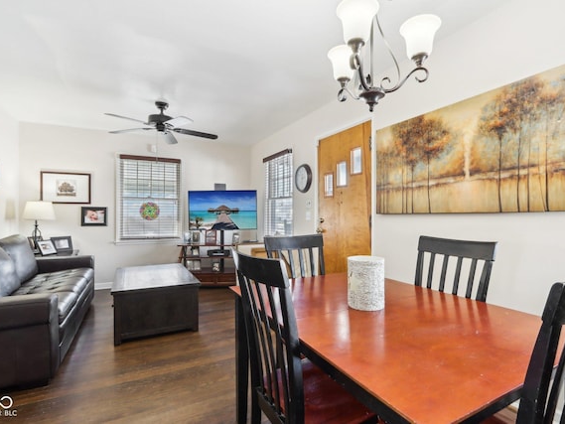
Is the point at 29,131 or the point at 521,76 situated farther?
the point at 29,131

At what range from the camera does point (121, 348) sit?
8.67ft

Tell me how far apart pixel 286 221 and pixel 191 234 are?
1677 millimetres

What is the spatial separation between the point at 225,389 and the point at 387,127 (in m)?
2.50

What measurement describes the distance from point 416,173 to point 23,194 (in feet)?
17.5

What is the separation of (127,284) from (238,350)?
185cm

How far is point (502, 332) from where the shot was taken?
106cm

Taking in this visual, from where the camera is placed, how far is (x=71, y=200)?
4.67 m

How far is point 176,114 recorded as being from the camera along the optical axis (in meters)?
3.98

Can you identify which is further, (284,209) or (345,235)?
(284,209)

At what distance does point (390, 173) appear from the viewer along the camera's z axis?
8.62 ft

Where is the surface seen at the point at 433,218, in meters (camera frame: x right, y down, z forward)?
(1.20, 0.05, 2.30)

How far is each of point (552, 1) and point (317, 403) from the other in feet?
7.99

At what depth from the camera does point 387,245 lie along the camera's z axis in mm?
2703

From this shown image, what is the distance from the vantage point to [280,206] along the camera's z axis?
15.7 feet

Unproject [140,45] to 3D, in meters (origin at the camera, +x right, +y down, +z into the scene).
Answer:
(-1.12, -1.32, 2.34)

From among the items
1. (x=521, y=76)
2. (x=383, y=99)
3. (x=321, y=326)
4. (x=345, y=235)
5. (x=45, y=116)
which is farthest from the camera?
(x=45, y=116)

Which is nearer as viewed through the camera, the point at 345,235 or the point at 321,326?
the point at 321,326

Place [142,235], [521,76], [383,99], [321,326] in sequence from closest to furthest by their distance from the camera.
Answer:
[321,326] → [521,76] → [383,99] → [142,235]

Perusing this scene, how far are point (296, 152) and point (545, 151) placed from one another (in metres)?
2.99

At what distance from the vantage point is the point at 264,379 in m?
1.33

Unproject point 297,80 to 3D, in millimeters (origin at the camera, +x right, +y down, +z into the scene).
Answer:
(153, -1321, 2952)

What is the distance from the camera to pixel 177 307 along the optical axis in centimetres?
293
